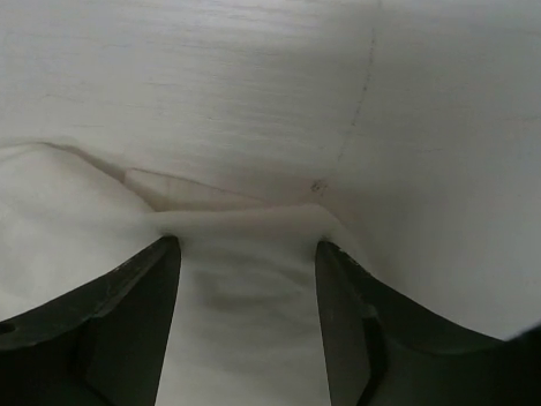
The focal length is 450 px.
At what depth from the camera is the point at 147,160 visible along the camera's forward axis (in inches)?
5.95

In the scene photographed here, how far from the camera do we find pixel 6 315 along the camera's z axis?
0.183 m

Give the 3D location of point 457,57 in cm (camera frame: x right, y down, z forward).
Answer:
(5.2, -4.1, 12.6)

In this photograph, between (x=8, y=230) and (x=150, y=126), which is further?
(x=8, y=230)

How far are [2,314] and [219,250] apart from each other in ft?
0.328

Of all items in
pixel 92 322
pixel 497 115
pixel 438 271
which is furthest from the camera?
pixel 438 271

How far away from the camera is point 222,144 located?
0.145m

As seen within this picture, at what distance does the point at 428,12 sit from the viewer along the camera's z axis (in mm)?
123

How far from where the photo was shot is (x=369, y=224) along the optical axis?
0.149 meters

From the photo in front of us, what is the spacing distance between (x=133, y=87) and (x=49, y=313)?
0.082 meters

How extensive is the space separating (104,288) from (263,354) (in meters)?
0.092

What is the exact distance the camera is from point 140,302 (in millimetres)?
102

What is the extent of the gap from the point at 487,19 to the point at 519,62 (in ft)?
0.050

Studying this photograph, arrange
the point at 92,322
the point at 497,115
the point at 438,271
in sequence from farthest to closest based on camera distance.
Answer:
the point at 438,271, the point at 497,115, the point at 92,322

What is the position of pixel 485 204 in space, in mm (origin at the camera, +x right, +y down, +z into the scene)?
(67, 1, 141)

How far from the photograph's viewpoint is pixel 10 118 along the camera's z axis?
0.498 ft

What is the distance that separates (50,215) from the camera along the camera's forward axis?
16.1 cm

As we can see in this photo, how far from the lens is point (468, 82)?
0.128m

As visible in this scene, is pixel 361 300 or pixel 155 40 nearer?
pixel 361 300

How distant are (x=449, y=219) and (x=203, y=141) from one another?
8.3cm

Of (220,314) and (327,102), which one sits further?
(220,314)

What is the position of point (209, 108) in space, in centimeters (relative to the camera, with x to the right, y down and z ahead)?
(-1.9, -3.0, 14.1)

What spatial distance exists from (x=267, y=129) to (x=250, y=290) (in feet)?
0.192
